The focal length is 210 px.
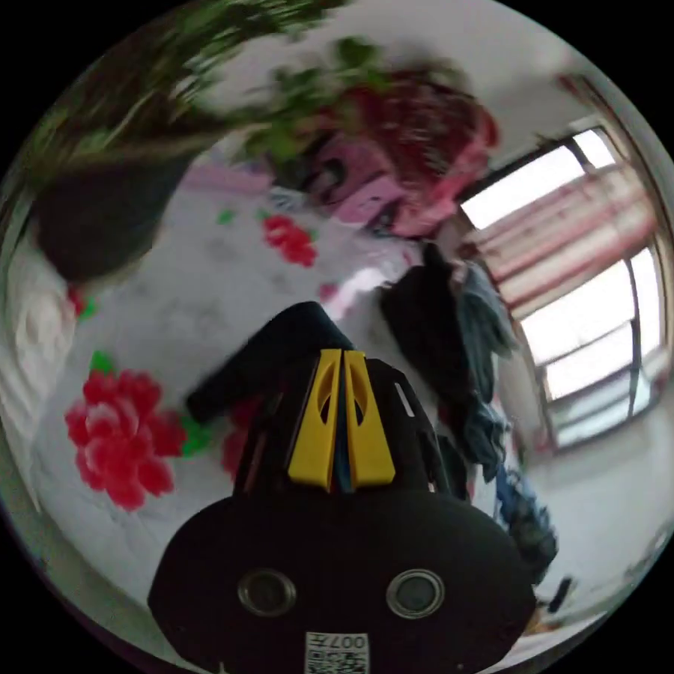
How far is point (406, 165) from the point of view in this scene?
651 millimetres

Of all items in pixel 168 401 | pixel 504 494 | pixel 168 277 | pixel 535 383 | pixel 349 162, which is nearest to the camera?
pixel 168 401

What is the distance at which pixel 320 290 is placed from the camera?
18.81 inches

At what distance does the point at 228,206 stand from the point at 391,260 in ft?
2.308

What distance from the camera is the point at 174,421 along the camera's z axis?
0.652ft

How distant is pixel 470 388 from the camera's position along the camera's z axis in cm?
56.9

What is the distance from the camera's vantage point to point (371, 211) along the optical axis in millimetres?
719

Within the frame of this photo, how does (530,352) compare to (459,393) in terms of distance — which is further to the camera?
(530,352)

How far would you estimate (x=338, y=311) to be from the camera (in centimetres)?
49.0

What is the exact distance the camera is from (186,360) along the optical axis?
0.793 feet

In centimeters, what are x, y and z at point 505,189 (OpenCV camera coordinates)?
(144.3, -133.1, 120.4)

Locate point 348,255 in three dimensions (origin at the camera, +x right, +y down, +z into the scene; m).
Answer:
(0.035, -0.259, 0.646)

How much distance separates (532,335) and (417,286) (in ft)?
6.544

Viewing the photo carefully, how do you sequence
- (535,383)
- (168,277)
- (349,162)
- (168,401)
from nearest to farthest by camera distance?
(168,401) < (168,277) < (349,162) < (535,383)

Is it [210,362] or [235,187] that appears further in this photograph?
[235,187]

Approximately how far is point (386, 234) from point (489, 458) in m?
1.064

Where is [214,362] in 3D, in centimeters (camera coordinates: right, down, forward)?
(-17.2, 3.3, 26.7)

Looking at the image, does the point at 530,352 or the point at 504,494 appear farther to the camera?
the point at 530,352

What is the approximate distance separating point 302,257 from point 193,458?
17.97 inches

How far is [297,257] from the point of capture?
1.561 ft

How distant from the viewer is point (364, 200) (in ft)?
2.048

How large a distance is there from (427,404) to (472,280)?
381mm

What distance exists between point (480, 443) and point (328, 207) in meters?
0.940
